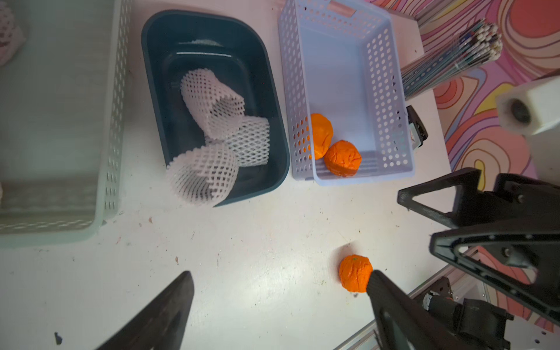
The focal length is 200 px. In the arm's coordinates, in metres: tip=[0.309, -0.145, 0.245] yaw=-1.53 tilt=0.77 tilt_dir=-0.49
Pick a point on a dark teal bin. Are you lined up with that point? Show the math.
Dark teal bin: at (230, 51)
Going straight down, the gripper lands at: (214, 233)
Gap right in the picture ≈ 0.008 m
Gap up in the picture ≈ 0.280 m
Picture right, in the arm's axes = (cos(yaw), sin(yaw)) = (cos(-1.53), sin(-1.53)) = (0.041, -0.999)
Picture up, in the arm's axes = (-sin(yaw), cos(yaw)) = (0.999, 0.041)
Move = gap right · picture right + gap up · picture up = 0.008 · (0.041, -0.999) + 0.280 · (0.999, 0.041) = (0.280, 0.003) m
New position = tip + move = (0.309, -0.145) + (0.280, 0.003) = (0.589, -0.142) m
Distance to move = √(0.280² + 0.003²) = 0.280 m
Lined up (within 0.02 m)? 0.280 ≥ 0.02, so no
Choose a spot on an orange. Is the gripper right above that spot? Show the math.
Orange: at (356, 269)
Going straight down, the gripper lands at: (214, 233)
Gap right in the picture ≈ 0.247 m
Gap up in the picture ≈ -0.067 m
Picture right, in the arm's axes = (cos(yaw), sin(yaw)) = (cos(-1.53), sin(-1.53)) = (0.041, -0.999)
Picture up, in the arm's axes = (-sin(yaw), cos(yaw)) = (0.999, 0.041)
Move = gap right · picture right + gap up · picture up = 0.247 · (0.041, -0.999) + (-0.067) · (0.999, 0.041) = (-0.057, -0.249) m
New position = tip + move = (0.309, -0.145) + (-0.057, -0.249) = (0.252, -0.394) m
Distance to move = √((-0.057)² + (-0.249)²) = 0.255 m
Lined up (within 0.02 m)? 0.255 ≥ 0.02, so no
